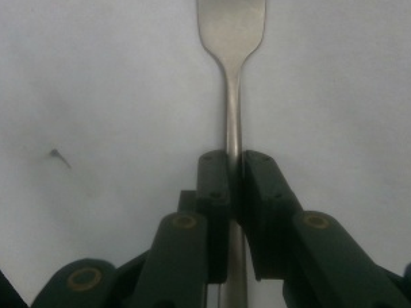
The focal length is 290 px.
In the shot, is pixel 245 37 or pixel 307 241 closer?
pixel 307 241

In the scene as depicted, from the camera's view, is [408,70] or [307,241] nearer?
[307,241]

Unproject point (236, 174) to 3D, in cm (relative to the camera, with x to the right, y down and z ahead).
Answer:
(1.0, 0.7, 9.2)

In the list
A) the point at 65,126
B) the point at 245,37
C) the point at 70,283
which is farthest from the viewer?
the point at 65,126

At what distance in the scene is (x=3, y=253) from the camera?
4.62 inches

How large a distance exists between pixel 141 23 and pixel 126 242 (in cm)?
8.3

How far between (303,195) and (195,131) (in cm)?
4.8

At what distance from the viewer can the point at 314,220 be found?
2.66 inches

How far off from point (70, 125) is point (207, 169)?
59mm

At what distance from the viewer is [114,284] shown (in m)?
0.055

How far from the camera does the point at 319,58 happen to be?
105 millimetres

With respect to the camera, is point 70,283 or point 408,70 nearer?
point 70,283

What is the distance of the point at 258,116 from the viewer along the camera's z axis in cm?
10.8

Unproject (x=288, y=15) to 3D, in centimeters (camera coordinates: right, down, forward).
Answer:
(3.0, -4.9, 10.4)

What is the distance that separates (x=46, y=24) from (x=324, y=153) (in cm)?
11.2

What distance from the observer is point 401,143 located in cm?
10.8

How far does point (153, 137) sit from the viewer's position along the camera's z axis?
0.110 m

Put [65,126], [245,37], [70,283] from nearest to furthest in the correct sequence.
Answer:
[70,283] < [245,37] < [65,126]

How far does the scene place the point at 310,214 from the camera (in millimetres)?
70

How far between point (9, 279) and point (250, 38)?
0.428 feet

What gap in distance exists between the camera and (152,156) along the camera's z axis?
0.111 meters

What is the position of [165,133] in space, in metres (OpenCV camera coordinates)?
(-0.015, -0.008, 0.110)

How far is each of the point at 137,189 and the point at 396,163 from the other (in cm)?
9.9
